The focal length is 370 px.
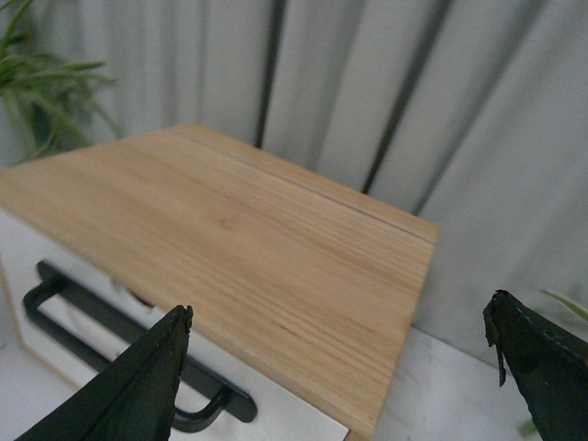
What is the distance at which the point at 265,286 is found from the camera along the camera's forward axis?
261 millimetres

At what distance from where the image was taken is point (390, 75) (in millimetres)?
394

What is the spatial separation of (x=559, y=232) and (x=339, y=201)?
24.6 centimetres

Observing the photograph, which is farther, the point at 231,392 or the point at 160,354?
the point at 231,392

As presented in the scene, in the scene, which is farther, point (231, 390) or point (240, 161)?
point (240, 161)

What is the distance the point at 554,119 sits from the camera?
35.3cm

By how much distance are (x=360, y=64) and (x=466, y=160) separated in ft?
0.52

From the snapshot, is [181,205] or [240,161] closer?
[181,205]

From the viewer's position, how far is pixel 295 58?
1.445 feet

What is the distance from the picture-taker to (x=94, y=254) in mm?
248

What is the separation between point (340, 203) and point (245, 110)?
8.50 inches

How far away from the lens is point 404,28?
365 mm

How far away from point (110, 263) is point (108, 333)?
0.246 ft

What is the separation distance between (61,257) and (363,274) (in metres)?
0.23

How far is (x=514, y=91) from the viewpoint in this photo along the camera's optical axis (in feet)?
1.16

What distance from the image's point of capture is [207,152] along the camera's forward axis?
0.43m

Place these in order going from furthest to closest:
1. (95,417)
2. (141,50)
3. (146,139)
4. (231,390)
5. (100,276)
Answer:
(141,50)
(146,139)
(100,276)
(231,390)
(95,417)

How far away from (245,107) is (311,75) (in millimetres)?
114

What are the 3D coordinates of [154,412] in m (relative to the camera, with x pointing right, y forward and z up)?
(-0.031, 0.081, -0.042)

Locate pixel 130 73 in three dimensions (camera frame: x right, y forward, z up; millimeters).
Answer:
(-263, 585, 243)

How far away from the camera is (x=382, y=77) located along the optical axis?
398 mm

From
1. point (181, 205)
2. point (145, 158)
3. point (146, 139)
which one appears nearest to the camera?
point (181, 205)

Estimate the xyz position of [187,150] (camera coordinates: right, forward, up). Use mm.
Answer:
(-124, 425, 87)
